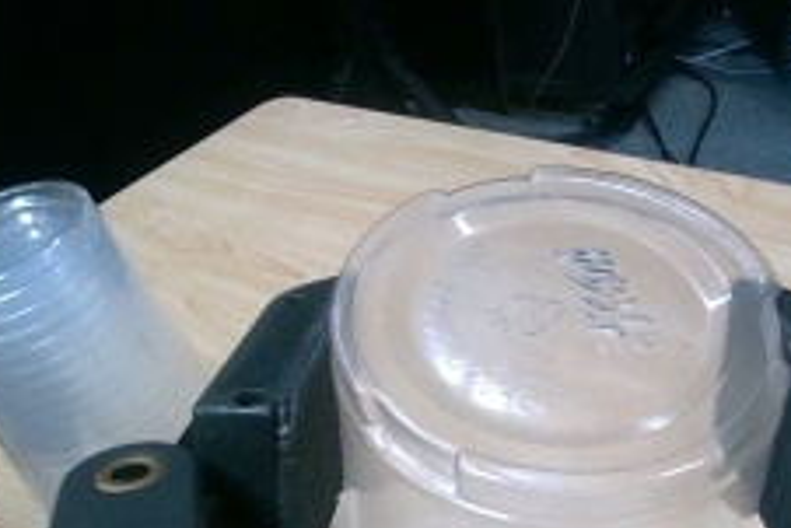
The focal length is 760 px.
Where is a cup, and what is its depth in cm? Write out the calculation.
Location: (561, 368)
Endpoints: (346, 448), (772, 441)
Size in pixels = √((772 - 346)² + (448 - 441)²) = 426 px
True size ≈ 4.8 cm
Depth = focal length × true size / size in pixels = 760 × 4.8 / 426 = 8.6 cm
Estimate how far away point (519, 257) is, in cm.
9.7
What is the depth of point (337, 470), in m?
0.09
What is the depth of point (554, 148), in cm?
54.1
